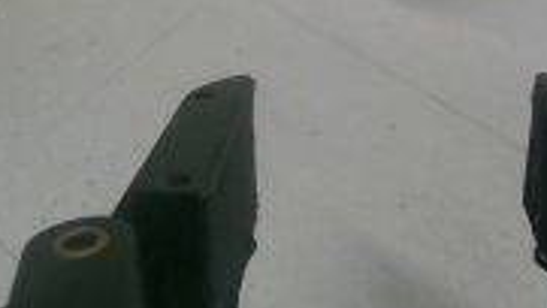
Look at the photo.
For the spot at x=361, y=194 versus the spot at x=43, y=252, the deeper object is the spot at x=361, y=194.
Of the spot at x=207, y=273 and the spot at x=506, y=4, the one in front from the camera's view is the spot at x=207, y=273.
The spot at x=539, y=40 has a depth from the camera of 17.5 centimeters.
The Euclidean distance from the spot at x=95, y=137 to the spot at x=43, y=252 measures 10.1 centimeters.
The range from the camera to the spot at x=397, y=134 is 16.1 centimeters.
